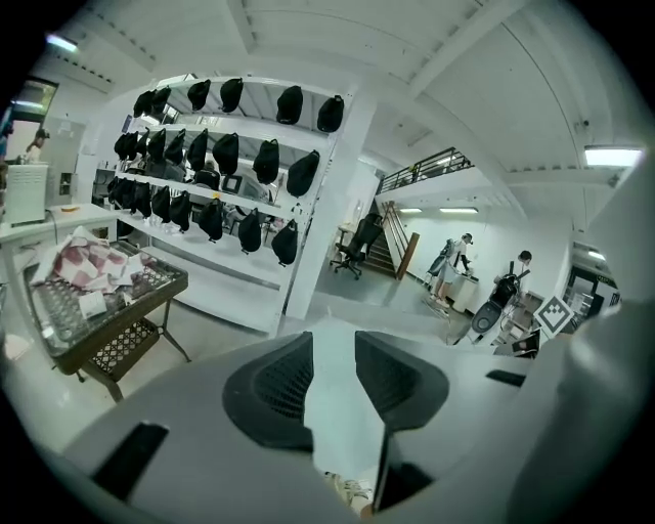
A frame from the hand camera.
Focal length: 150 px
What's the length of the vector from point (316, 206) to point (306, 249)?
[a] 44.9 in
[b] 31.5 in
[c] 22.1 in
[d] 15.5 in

d

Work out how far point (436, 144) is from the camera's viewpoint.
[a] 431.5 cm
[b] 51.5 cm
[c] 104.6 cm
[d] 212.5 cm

a

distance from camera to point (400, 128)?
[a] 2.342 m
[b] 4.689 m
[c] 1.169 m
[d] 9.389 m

b

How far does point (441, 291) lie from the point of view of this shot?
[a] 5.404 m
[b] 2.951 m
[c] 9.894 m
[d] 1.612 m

b

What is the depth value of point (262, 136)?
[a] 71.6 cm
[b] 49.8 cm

a

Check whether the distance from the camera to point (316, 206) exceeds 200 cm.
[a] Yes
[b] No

b

